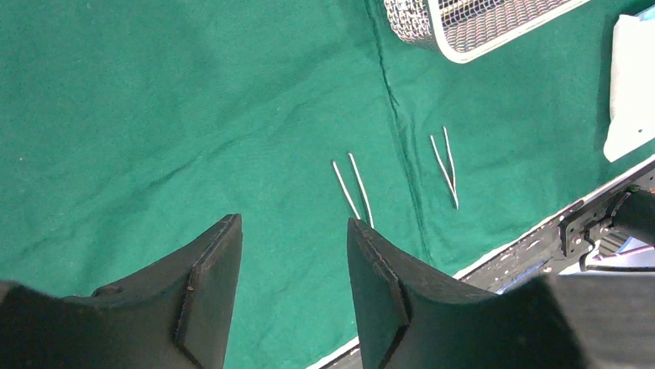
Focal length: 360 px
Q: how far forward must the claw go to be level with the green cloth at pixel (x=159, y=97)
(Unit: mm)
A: 124 mm along the approach axis.
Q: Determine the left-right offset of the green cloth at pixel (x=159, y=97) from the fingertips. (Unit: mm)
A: 95 mm left to line up with the green cloth at pixel (x=159, y=97).
